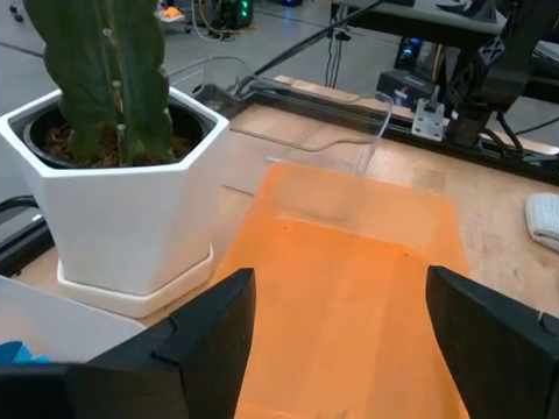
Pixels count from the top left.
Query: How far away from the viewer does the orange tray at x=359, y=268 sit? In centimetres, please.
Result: 36.7 cm
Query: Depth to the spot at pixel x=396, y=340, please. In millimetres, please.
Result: 304 mm
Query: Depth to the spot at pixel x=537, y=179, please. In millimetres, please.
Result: 557 mm
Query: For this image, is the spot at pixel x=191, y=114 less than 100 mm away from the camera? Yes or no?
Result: no
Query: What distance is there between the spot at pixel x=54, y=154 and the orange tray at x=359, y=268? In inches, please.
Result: 10.6 in
